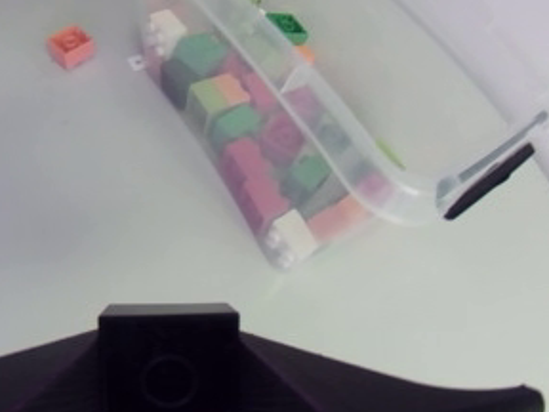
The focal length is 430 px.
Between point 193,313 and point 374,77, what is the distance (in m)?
0.303

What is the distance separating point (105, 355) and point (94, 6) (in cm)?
42.2

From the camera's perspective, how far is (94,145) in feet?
1.052

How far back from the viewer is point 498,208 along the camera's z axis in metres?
0.416

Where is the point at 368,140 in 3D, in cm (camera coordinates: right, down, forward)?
(3.5, -2.4, 15.5)

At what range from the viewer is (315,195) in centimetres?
22.5

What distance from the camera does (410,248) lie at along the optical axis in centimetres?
35.9

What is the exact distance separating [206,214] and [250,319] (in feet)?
0.277

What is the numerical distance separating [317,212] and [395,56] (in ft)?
0.551

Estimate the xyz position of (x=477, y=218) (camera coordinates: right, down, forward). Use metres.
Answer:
(0.205, 0.010, 0.400)

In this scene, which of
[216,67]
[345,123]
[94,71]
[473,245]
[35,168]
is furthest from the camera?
[473,245]

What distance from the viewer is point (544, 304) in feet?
1.254

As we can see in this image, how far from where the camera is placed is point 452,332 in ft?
1.100

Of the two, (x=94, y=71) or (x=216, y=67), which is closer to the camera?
(x=216, y=67)

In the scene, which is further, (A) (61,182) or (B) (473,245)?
(B) (473,245)

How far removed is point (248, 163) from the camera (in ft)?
0.915

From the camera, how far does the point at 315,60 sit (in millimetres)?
388

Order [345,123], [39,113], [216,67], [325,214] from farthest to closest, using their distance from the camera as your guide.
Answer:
[39,113] > [216,67] > [325,214] > [345,123]

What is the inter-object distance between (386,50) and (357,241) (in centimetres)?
15.4

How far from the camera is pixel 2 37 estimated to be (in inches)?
13.75

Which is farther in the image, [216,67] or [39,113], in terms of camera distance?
[39,113]

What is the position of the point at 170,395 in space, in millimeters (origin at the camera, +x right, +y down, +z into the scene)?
(-22, 44, 91)

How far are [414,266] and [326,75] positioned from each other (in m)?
0.184
